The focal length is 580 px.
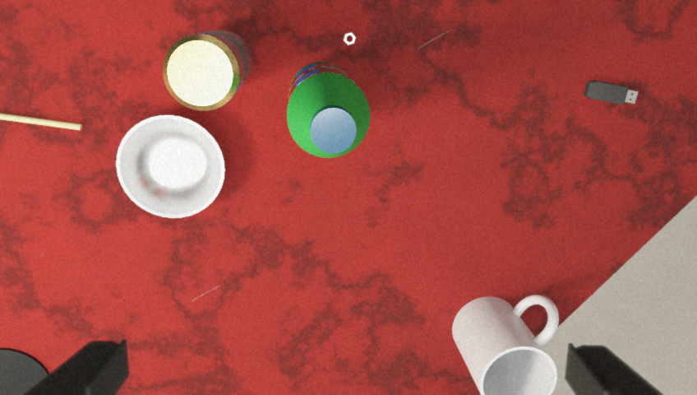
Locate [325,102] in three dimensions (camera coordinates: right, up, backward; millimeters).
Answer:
(-16, 65, -395)

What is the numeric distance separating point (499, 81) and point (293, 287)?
29.2 cm

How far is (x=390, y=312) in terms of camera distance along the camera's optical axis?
62.3 cm

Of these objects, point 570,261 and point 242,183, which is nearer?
point 242,183

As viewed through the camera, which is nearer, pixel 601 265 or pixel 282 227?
pixel 282 227

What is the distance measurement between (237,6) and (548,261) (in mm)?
408

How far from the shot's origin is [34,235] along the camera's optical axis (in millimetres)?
565

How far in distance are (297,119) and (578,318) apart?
5.070 feet

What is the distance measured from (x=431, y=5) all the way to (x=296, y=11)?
124 mm

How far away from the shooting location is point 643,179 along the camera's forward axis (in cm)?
60.3

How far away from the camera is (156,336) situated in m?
0.608

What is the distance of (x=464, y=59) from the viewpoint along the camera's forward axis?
55.1 centimetres

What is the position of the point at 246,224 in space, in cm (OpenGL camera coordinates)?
(-10.1, -2.7, -58.0)

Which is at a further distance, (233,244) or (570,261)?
(570,261)

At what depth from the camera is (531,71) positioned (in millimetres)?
559

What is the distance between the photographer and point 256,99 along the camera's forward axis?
545 mm

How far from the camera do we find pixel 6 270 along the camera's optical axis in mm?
573
